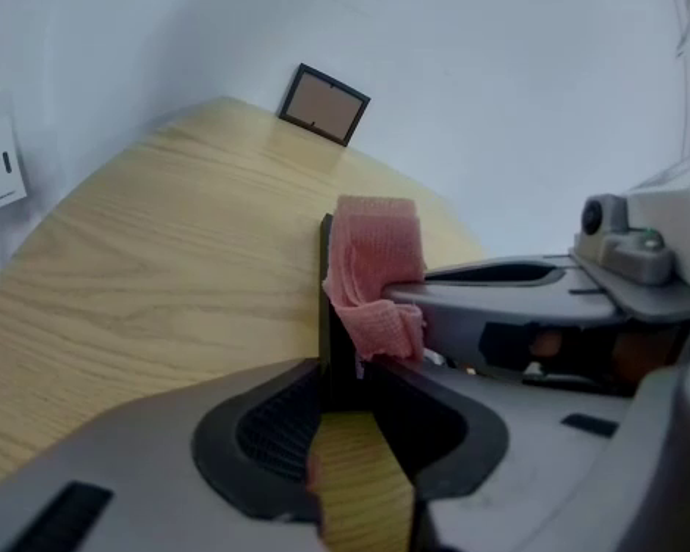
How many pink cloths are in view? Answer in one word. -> One
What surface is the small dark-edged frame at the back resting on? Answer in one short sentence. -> It is resting on a light wooden tabletop.
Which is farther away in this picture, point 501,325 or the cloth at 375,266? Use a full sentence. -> Of point 501,325 and the cloth at 375,266, the one farther from the camera is the cloth at 375,266.
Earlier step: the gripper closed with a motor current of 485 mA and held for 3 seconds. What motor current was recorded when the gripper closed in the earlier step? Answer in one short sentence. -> The motor current was 485 mA.
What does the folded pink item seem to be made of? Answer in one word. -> Fabric
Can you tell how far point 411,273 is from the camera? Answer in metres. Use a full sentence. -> By my estimate, point 411,273 is 0.114 m from the camera.
